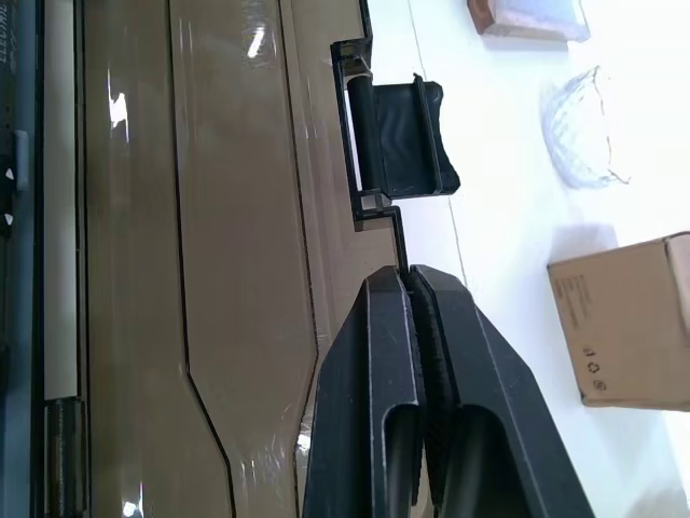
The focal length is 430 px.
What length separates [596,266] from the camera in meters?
0.314

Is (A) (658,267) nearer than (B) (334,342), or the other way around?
(B) (334,342)

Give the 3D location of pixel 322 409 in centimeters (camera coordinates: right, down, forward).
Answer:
(-0.2, 2.1, 6.0)

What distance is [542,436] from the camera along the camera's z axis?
5.6cm

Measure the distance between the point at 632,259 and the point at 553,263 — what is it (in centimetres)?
5.2

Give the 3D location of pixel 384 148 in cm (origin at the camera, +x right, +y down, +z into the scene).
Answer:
(1.2, -3.0, 11.6)

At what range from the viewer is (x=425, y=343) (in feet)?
0.224

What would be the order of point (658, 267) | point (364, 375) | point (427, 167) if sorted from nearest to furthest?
point (364, 375)
point (427, 167)
point (658, 267)

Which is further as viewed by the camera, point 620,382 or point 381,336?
point 620,382

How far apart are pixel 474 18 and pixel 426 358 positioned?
0.391m

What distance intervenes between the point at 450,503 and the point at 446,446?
10mm

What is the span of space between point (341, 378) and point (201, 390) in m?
0.084

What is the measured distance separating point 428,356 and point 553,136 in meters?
0.388

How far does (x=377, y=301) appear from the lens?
0.246ft

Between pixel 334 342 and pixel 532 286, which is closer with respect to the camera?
pixel 334 342

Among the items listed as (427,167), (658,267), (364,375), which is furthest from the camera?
(658,267)

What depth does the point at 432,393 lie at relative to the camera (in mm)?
63

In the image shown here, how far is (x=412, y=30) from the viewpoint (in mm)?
328

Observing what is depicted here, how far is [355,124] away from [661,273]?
0.275m

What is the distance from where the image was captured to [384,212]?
0.373 feet

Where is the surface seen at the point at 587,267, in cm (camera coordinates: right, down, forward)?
(18.6, 0.6, 31.8)

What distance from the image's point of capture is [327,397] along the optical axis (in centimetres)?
6.1

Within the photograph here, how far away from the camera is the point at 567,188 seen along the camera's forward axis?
38.5 cm
